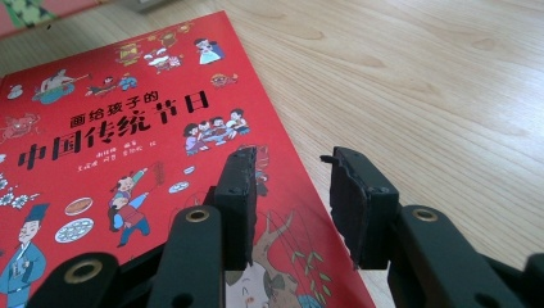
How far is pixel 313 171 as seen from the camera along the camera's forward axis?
5.67 inches

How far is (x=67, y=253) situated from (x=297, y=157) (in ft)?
0.366

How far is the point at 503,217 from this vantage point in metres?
0.122

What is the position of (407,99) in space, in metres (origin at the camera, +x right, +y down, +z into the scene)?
(0.080, -0.032, 0.164)

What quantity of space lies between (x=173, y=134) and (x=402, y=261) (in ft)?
0.415

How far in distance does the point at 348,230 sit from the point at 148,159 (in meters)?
0.109

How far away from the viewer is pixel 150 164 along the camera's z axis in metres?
0.143

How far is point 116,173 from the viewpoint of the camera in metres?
0.142

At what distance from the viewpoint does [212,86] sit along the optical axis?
0.171 m

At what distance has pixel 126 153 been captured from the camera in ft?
0.488

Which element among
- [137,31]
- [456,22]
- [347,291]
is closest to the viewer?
[347,291]

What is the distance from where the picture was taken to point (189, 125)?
15.5cm

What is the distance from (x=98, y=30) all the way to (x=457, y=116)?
28.3cm

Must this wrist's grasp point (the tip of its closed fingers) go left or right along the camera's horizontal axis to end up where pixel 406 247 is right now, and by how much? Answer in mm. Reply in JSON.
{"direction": "right", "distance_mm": 21}

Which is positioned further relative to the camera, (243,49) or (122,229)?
(243,49)

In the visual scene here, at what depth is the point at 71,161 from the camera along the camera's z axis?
15.0cm

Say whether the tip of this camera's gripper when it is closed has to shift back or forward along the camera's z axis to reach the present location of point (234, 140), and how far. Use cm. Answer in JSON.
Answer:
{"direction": "forward", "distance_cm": 3.4}

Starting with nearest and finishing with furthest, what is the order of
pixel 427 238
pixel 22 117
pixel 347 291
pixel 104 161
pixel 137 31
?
pixel 427 238 → pixel 347 291 → pixel 104 161 → pixel 22 117 → pixel 137 31

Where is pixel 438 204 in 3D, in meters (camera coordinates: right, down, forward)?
(0.077, 0.024, 0.128)

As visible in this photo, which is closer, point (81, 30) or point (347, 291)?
point (347, 291)

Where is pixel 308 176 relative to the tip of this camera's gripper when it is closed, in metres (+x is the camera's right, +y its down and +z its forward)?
(0.009, 0.004, 0.019)

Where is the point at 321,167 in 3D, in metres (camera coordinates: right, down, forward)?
(0.026, 0.007, 0.145)

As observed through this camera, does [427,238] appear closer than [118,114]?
Yes

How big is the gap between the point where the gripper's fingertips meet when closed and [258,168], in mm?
28

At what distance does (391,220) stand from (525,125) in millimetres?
132

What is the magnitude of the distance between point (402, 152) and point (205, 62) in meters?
0.132

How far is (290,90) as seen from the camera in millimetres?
178
